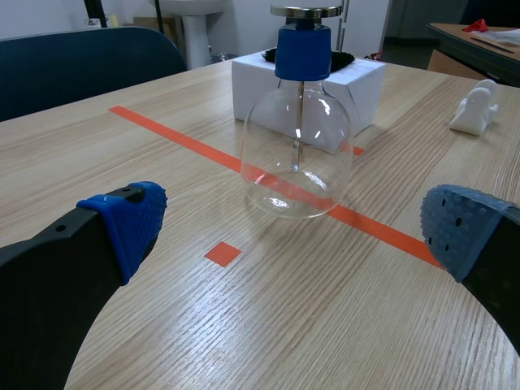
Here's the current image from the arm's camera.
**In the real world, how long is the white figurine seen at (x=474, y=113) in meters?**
~0.073 m

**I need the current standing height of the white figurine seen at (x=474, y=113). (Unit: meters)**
~0.057 m

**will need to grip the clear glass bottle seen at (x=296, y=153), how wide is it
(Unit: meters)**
~0.083 m

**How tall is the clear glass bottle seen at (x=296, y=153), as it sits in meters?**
~0.104 m

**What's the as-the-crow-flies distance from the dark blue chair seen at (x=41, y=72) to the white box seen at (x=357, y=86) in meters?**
~0.477 m

